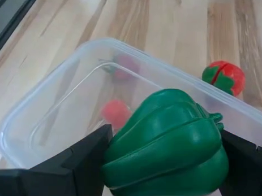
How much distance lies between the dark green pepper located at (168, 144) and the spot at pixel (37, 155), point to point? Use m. 0.191 m.
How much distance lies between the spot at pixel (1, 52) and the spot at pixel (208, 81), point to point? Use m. 0.314 m.
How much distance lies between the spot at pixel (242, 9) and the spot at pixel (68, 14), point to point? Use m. 0.293 m.
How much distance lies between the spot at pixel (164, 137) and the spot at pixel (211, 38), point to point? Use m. 0.245 m.
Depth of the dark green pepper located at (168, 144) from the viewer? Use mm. 68 mm.
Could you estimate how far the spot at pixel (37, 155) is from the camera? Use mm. 209 mm.
